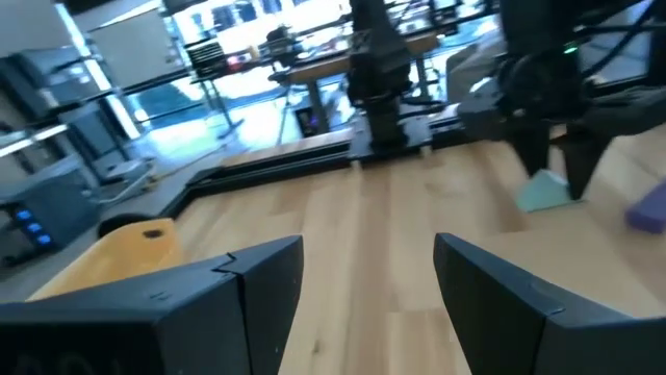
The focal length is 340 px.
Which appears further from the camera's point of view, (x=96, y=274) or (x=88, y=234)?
(x=88, y=234)

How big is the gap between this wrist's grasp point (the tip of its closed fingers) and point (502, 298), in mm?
47

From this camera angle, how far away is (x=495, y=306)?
0.233 feet

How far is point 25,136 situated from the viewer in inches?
109.37

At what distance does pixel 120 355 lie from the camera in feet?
0.118

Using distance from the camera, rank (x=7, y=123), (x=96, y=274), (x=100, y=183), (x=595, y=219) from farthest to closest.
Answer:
1. (x=100, y=183)
2. (x=7, y=123)
3. (x=96, y=274)
4. (x=595, y=219)

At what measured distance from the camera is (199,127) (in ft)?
14.805

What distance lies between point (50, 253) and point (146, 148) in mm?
1988

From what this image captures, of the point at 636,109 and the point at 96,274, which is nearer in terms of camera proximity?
the point at 636,109

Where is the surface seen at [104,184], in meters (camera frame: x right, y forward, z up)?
(-2.441, 3.520, 0.063)

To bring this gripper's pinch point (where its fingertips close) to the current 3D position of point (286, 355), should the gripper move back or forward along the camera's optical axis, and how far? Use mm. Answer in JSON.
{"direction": "forward", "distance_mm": 158}

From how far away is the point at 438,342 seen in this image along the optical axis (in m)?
0.241

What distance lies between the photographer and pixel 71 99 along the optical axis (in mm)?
3353

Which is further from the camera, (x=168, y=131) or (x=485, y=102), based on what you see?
(x=168, y=131)

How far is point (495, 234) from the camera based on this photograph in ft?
1.046

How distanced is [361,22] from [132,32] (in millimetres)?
4558

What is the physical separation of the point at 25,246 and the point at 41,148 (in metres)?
0.880

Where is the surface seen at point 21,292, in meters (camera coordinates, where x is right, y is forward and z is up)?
(-2.143, 2.273, -0.688)

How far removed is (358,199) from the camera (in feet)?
1.464

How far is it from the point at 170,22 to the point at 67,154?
1.884 m

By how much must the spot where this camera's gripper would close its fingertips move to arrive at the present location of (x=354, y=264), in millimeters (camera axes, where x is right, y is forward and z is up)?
(8, 230, -54)

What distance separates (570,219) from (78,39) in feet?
17.017

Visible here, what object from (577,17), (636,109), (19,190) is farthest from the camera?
(19,190)

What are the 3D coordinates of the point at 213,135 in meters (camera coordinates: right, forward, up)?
(-1.585, 4.354, 0.710)

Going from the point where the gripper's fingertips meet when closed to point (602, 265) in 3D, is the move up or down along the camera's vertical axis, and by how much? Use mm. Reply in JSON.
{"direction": "down", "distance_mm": 38}

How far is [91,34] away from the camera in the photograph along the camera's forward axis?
396.0 centimetres

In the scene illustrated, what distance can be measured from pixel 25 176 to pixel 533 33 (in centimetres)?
376.8
